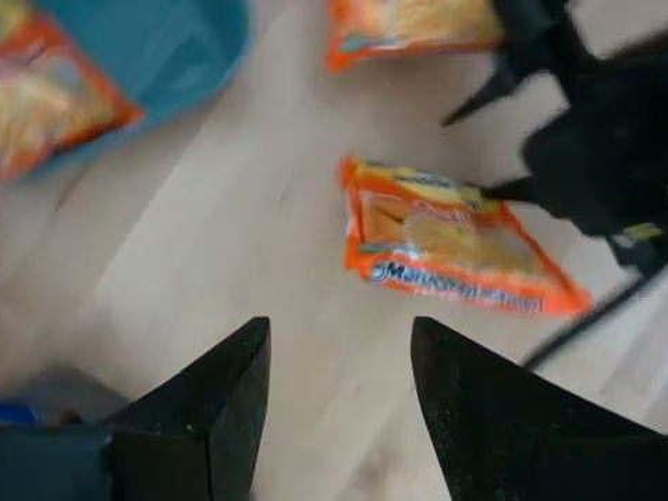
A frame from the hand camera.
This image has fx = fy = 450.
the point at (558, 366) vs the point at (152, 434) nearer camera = the point at (152, 434)
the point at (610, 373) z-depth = 38.4cm
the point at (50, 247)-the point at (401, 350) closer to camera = the point at (50, 247)
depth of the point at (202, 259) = 31.3cm
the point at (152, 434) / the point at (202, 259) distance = 28.2cm
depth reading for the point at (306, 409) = 33.4cm
